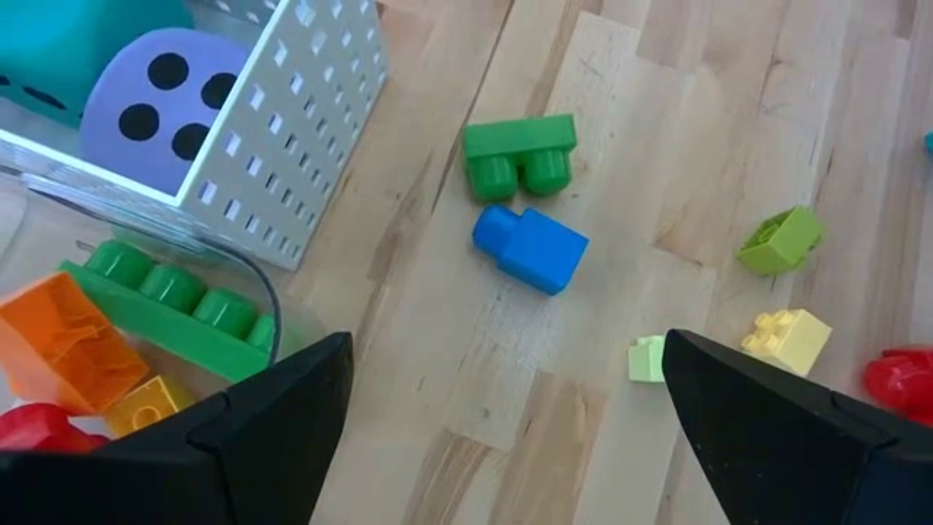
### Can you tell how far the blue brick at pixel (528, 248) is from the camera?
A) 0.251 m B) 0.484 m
A

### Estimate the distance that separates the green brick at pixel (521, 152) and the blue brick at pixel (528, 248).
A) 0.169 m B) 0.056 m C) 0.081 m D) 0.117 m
B

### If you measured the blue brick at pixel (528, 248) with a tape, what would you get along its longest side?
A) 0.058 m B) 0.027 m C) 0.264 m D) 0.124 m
A

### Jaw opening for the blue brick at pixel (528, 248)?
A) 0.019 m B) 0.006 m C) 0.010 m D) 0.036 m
D

